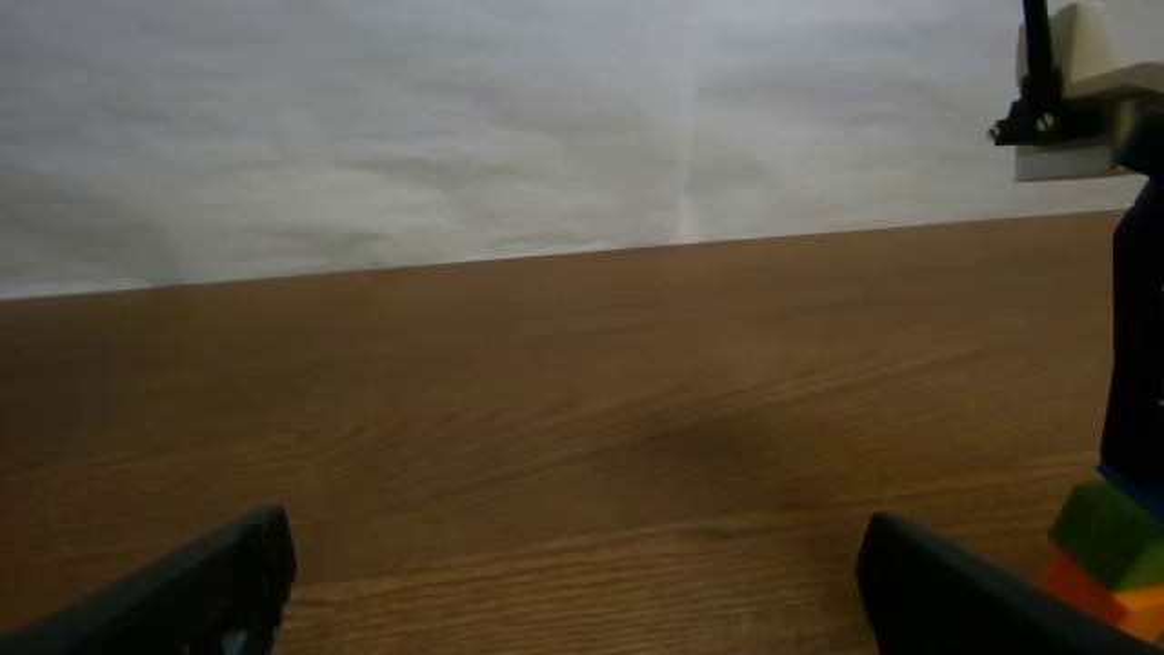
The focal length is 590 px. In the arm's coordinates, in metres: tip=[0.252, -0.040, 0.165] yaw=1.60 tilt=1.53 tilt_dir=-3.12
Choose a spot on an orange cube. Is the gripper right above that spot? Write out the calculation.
Orange cube: at (1130, 610)
Where the gripper would land: below the image
Error right in the image ≈ 0.196 m
Error up in the image ≈ 0.071 m
Image right, in the arm's axes = (cos(yaw), sin(yaw)) = (cos(1.60), sin(1.60)) = (-0.029, 1.000)
Image up, in the arm's axes = (-sin(yaw), cos(yaw)) = (-1.000, -0.029)
Move = error right × image right + error up × image up = 0.196 × (-0.029, 1.000) + 0.071 × (-1.000, -0.029) = (-0.077, 0.194) m
Target = tip + move = (0.252, -0.040) + (-0.077, 0.194) = (0.175, 0.154) m
Length of the move = √((-0.077)² + 0.194²) = 0.209 m
Lined up (within 0.02 m)? 0.209 ≥ 0.02, so no
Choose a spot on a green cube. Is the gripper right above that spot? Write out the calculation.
Green cube: at (1104, 534)
Where the gripper would land: below the image
Error right in the image ≈ 0.191 m
Error up in the image ≈ 0.085 m
Image right, in the arm's axes = (cos(yaw), sin(yaw)) = (cos(1.60), sin(1.60)) = (-0.029, 1.000)
Image up, in the arm's axes = (-sin(yaw), cos(yaw)) = (-1.000, -0.029)
Move = error right × image right + error up × image up = 0.191 × (-0.029, 1.000) + 0.085 × (-1.000, -0.029) = (-0.091, 0.189) m
Target = tip + move = (0.252, -0.040) + (-0.091, 0.189) = (0.161, 0.149) m
Length of the move = √((-0.091)² + 0.189²) = 0.210 m
Lined up (within 0.02 m)? 0.210 ≥ 0.02, so no
